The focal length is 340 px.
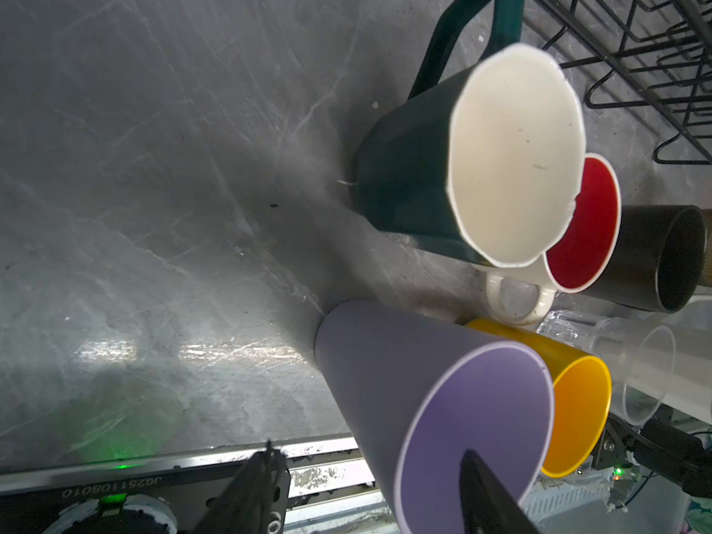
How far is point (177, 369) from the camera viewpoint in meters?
0.20

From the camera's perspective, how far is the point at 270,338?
0.22 metres

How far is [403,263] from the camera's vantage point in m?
0.26

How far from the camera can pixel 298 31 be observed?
20.2 centimetres

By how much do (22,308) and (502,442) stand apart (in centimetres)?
24.5

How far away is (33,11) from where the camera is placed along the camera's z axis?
6.10 inches

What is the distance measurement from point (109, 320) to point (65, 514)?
0.320ft

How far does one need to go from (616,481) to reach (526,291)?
0.41 m

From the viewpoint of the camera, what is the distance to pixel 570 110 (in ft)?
0.50

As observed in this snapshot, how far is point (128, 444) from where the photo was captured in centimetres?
19.2

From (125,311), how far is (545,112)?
0.23 metres

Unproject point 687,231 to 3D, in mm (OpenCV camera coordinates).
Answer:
(277, -27, 270)

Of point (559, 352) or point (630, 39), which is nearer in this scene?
point (559, 352)

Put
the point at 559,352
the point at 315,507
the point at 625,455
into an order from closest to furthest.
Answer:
1. the point at 559,352
2. the point at 315,507
3. the point at 625,455

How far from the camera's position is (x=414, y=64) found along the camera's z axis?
237 mm

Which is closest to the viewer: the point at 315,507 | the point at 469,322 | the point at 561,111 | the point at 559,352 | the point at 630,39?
the point at 561,111

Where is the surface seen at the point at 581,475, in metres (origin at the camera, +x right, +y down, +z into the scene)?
(0.291, 0.251, 0.409)

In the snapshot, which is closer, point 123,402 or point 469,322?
point 123,402

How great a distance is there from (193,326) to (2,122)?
119mm

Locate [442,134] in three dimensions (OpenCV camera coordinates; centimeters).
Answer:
(3.3, -4.7, 12.7)

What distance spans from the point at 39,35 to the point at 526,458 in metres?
0.29

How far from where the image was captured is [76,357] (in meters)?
0.18
